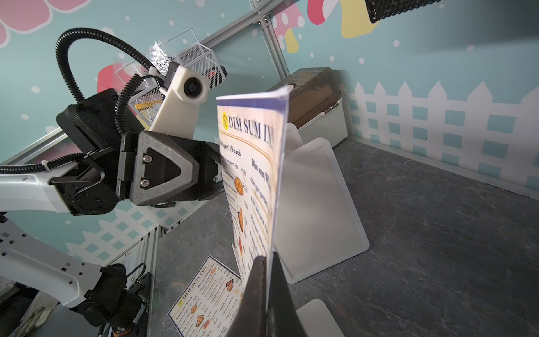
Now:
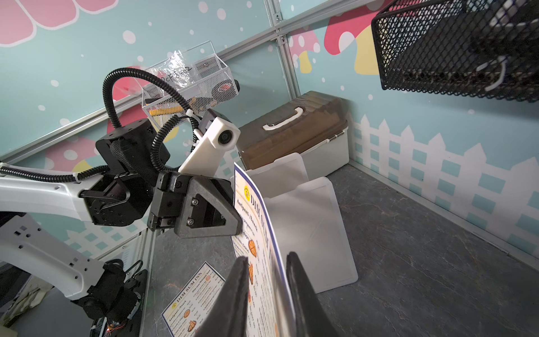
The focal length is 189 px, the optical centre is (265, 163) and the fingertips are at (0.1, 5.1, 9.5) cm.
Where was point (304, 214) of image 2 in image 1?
[306, 181]
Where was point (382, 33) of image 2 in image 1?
out of view
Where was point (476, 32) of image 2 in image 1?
out of view
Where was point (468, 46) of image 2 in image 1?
out of view
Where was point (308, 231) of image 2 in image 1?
[314, 200]
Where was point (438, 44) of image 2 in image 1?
out of view
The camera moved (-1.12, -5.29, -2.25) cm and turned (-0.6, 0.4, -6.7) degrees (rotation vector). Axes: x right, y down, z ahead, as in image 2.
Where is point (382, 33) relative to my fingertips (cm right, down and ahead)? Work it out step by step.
In image 1: out of view, so can't triangulate
Depth by eye ≈ 20.9 cm
Right of the camera ≈ 13.1 cm
Down from the camera ≈ -13.4 cm
Offset = (right, down, depth) - fingertips = (13.1, -13.4, 20.9) - (0.1, 5.1, 9.5) = (13.0, -18.5, 11.4) cm
Between the fingers? no
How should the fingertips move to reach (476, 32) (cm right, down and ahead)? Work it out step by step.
In image 1: out of view, so can't triangulate
Depth by eye ≈ 15.0 cm
Right of the camera ≈ 16.9 cm
Down from the camera ≈ -9.7 cm
Offset = (right, down, depth) - fingertips = (16.9, -9.7, 15.0) - (0.1, 5.1, 9.5) = (16.8, -14.8, 5.5) cm
Between the fingers? no
